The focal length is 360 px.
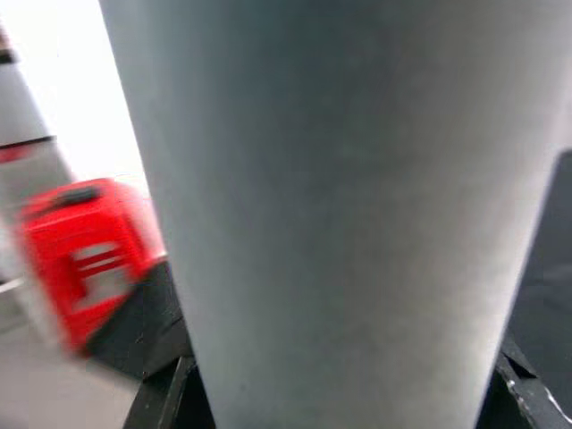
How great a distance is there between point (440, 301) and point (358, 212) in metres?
0.018

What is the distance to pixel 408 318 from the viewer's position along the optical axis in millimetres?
48

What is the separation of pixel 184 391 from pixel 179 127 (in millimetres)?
46

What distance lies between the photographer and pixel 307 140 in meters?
0.038

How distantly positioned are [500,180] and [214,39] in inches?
1.42

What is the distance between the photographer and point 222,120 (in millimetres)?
39

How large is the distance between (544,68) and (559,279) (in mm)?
281

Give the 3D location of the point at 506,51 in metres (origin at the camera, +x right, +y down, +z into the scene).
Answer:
(0.023, -0.016, 0.037)

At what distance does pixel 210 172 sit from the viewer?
42 mm

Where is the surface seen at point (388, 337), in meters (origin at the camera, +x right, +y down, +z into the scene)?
(0.014, 0.018, 0.049)

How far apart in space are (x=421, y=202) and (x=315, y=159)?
13 millimetres

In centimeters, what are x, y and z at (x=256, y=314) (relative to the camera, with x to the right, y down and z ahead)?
(-0.4, 1.4, 4.9)

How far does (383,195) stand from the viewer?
40 millimetres

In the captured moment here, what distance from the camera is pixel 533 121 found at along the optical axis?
41mm

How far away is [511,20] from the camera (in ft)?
0.118

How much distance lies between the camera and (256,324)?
0.050 metres

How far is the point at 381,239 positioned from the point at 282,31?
25 millimetres

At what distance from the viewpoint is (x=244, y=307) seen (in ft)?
0.160
